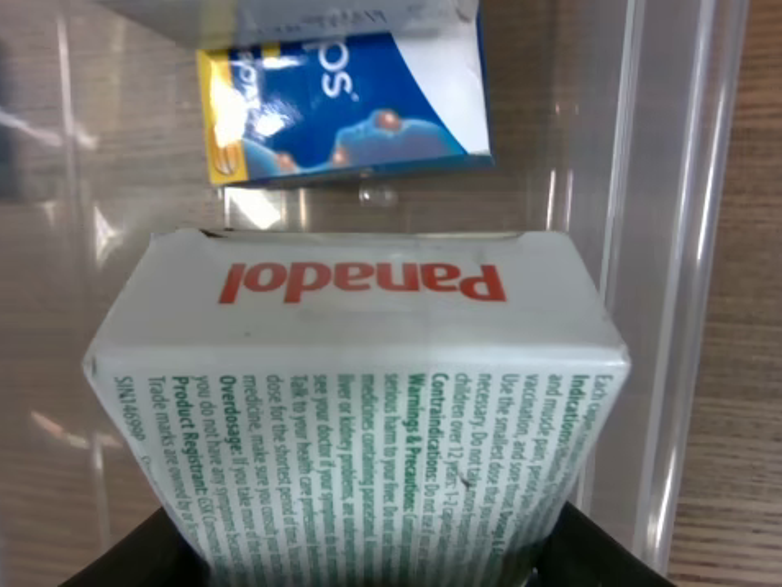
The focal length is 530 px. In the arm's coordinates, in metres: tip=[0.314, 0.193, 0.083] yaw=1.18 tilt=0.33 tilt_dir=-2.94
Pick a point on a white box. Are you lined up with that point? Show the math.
White box: at (358, 382)
Going straight down, the gripper lands at: (379, 485)
Error right in the picture ~ 0.005 m (as if seen from straight overhead; perspective puts the point's pixel left of the landing spot)
Error up in the picture ~ 0.031 m
Picture right, in the arm's axes = (cos(yaw), sin(yaw)) = (cos(1.18), sin(1.18)) = (0.381, 0.925)
Picture up, in the arm's axes = (-sin(yaw), cos(yaw)) = (-0.925, 0.381)
Move = error right * picture right + error up * picture up = 0.005 * (0.381, 0.925) + 0.031 * (-0.925, 0.381) = (-0.027, 0.016) m
Target = tip + move = (0.314, 0.193) + (-0.027, 0.016) = (0.287, 0.209) m
Distance to move = sqrt((-0.027)**2 + 0.016**2) = 0.031 m
Lined up (within 0.02 m)? 0.031 >= 0.02, so no
